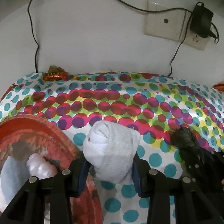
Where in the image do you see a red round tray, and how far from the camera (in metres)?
[22, 123], 0.182 metres

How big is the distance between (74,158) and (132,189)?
0.10 metres

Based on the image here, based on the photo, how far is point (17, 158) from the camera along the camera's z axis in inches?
6.31

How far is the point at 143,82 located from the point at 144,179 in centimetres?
24.7

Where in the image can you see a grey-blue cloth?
(11, 173)

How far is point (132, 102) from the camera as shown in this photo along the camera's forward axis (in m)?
0.24

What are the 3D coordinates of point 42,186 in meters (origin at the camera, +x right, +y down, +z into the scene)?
(-0.048, 0.050, 0.056)

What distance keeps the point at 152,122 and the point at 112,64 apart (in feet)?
0.57

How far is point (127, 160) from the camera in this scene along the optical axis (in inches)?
3.35

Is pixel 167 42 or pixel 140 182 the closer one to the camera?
pixel 140 182

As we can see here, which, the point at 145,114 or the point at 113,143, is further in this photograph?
the point at 145,114

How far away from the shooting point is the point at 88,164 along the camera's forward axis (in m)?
0.09

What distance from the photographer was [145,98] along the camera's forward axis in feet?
0.81

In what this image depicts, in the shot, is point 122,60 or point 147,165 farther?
point 122,60

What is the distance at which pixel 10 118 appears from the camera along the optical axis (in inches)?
6.84

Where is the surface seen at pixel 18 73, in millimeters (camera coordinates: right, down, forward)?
(-306, -134, 274)

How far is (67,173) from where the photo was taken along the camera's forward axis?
7.0 centimetres

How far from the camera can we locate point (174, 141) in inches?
7.06

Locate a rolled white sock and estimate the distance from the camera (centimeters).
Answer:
(110,145), 8.3 centimeters

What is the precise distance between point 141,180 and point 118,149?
29mm
